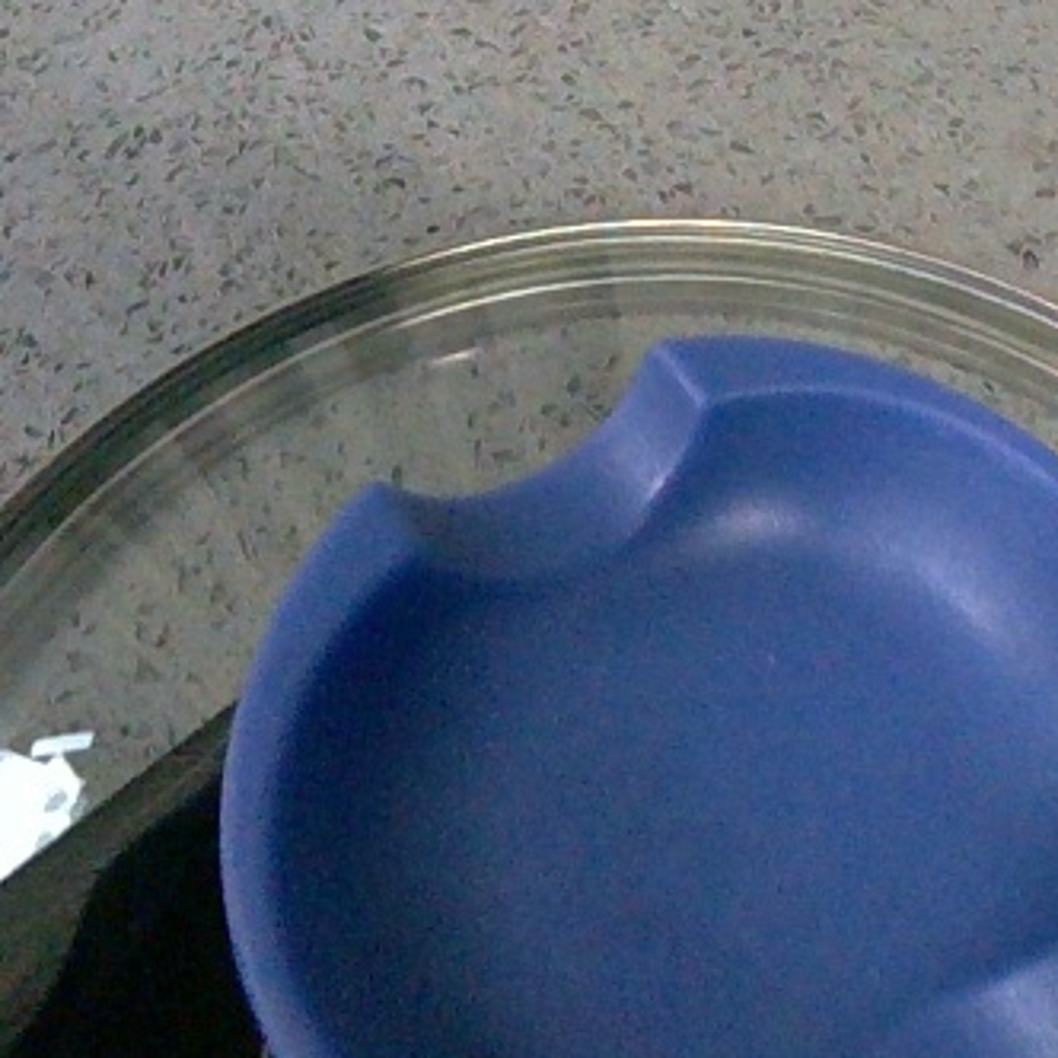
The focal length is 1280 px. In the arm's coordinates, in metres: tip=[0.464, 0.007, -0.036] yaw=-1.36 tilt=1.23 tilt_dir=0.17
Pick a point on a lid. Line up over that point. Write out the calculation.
Lid: pixel (100, 613)
Spot straight below the gripper: (821, 716)
Error right in the image ~ -0.069 m
Error up in the image ~ 0.023 m
Image right, in the arm's axes = (cos(yaw), sin(yaw)) = (cos(-1.36), sin(-1.36)) = (0.209, -0.978)
Image up, in the arm's axes = (-sin(yaw), cos(yaw)) = (0.978, 0.209)
Move = error right * image right + error up * image up = -0.069 * (0.209, -0.978) + 0.023 * (0.978, 0.209) = (0.008, 0.072) m
New position = tip + move = (0.464, 0.007) + (0.008, 0.072) = (0.472, 0.079) m
Distance to move = sqrt(0.008**2 + 0.072**2) = 0.072 m
Lined up before the move (within 0.02 m)? 0.072 >= 0.02, so no
